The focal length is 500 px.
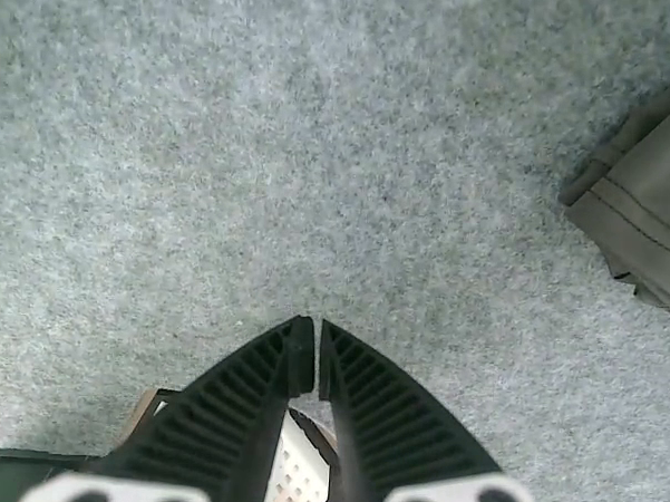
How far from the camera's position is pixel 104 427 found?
0.270 meters

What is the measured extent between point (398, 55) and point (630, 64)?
0.267 feet

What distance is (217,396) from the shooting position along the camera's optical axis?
0.101 m

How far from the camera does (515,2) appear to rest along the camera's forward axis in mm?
168

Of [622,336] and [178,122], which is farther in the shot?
[622,336]

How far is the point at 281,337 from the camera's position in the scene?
12.3 cm

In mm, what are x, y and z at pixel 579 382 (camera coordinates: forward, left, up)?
(239, -117, -63)

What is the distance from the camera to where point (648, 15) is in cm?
16.7

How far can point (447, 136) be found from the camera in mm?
190

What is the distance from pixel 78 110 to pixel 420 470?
0.597 feet

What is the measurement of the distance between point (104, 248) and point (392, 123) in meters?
0.135

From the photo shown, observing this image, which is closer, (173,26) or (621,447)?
(173,26)

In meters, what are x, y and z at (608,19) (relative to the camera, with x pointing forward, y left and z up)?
(0.168, -0.093, 0.078)

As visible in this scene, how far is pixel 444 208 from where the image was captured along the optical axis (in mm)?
203

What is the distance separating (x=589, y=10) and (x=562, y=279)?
10.5 cm

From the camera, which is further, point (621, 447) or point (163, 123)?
point (621, 447)

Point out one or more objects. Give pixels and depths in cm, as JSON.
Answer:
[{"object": "olive garment", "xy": [644, 221], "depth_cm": 17.0}]

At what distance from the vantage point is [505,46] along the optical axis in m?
0.174
